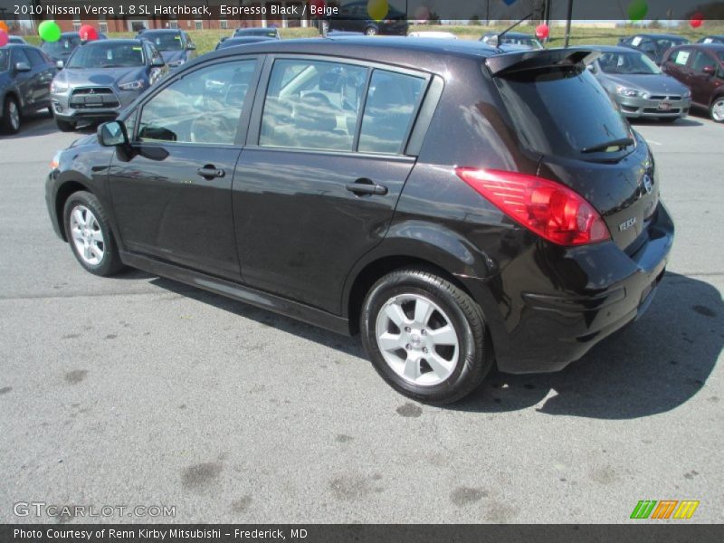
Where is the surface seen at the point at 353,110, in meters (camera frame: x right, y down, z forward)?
(-0.04, -0.84, 3.34)

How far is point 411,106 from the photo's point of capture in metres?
3.14

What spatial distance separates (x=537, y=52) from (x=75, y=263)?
423cm

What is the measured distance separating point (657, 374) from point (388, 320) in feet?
5.06

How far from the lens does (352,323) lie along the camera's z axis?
3.59 meters

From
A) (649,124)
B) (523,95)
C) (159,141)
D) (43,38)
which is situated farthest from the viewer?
(43,38)

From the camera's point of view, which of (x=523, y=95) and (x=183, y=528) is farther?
(x=523, y=95)

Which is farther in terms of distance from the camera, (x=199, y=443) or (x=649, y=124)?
(x=649, y=124)

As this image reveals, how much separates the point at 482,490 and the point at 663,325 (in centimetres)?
209

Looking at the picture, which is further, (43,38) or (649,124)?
(43,38)

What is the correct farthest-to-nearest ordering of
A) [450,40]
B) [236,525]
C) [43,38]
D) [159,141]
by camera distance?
[43,38], [159,141], [450,40], [236,525]

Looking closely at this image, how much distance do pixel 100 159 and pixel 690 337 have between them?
13.5 ft

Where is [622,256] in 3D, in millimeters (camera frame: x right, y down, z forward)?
(1217, -70, 3002)

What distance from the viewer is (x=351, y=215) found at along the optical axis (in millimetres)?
3268

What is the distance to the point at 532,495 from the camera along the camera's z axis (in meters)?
2.67

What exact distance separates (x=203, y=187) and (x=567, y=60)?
2.19 meters

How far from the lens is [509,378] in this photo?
11.8 ft

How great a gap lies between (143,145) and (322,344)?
1.80 meters

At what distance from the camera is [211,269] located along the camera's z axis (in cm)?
412

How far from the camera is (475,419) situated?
3.23 meters

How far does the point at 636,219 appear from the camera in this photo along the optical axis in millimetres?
3225

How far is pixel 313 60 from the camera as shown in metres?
3.53

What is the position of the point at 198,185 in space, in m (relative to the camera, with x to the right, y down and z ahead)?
(-1.00, -0.52, 3.91)
